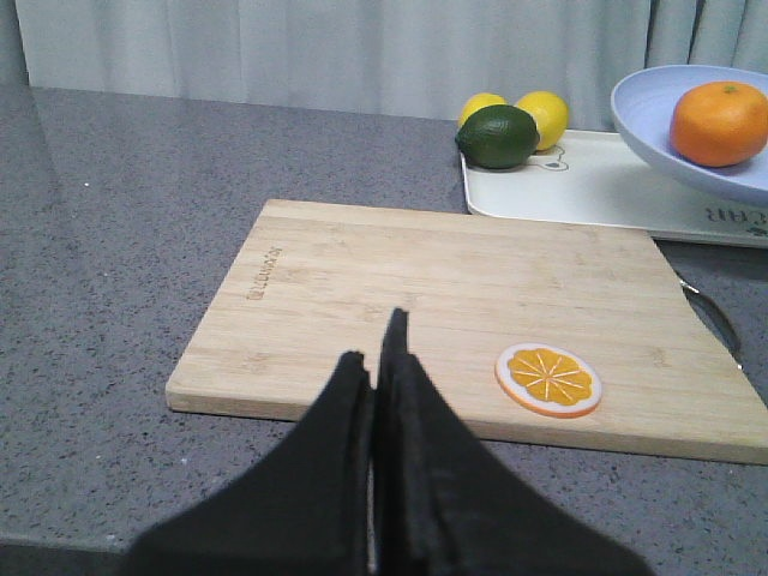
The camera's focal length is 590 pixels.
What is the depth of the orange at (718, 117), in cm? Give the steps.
Actual span: about 7.1 cm
Edges: (718, 82), (718, 166)
Apparent span = 166 - 82 = 84 px
Distance = focal length * actual span / apparent span = 590 * 7.1 / 84 = 49.9 cm
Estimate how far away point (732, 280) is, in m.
0.48
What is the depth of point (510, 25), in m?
0.73
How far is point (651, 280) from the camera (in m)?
0.44
